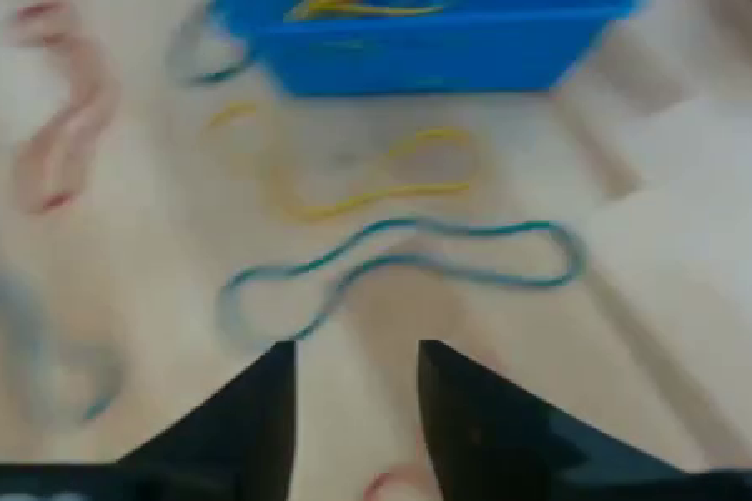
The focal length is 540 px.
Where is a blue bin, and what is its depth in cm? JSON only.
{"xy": [521, 22], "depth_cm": 19.1}
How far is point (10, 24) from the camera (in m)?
0.31
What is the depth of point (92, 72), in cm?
28.9
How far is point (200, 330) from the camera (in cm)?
23.0
